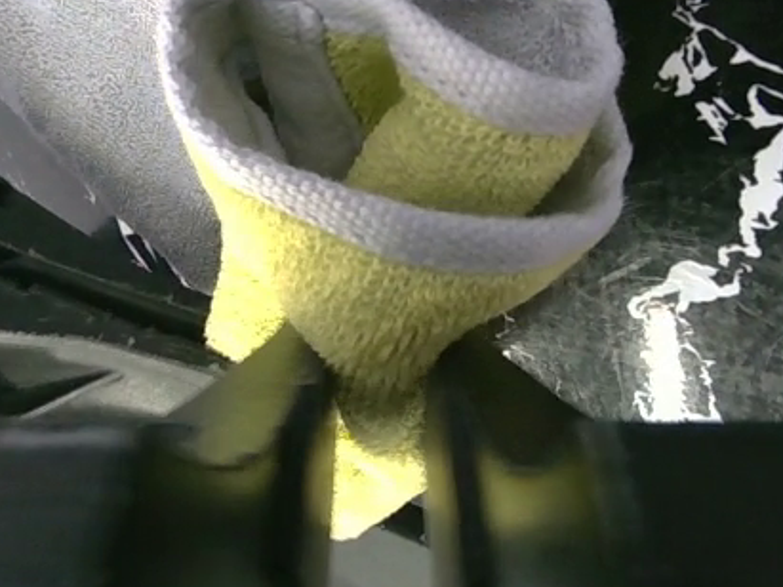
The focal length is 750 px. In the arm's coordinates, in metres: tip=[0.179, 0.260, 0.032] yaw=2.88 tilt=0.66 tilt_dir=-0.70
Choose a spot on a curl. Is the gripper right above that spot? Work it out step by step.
Curl: pixel (381, 387)
Going straight down, the gripper lands at: (438, 237)
Offset right in the picture ≈ 0.024 m (measured in the arm's xy plane; from this camera angle, the point appears left of the landing spot)
Offset up in the picture ≈ 0.019 m (measured in the arm's xy plane; from this camera angle, the point appears below the landing spot)
Picture right, in the arm's axes = (cos(yaw), sin(yaw)) = (cos(2.88), sin(2.88)) = (-0.966, 0.259)
Picture up, in the arm's axes = (-sin(yaw), cos(yaw)) = (-0.259, -0.966)
Move = offset right * picture right + offset up * picture up = 0.024 * (-0.966, 0.259) + 0.019 * (-0.259, -0.966) = (-0.028, -0.012) m
New position = tip + move = (0.179, 0.260) + (-0.028, -0.012) = (0.151, 0.248) m
Length of the move = sqrt((-0.028)^2 + (-0.012)^2) = 0.030 m
Lined up (within 0.02 m)? 0.030 >= 0.02, so no
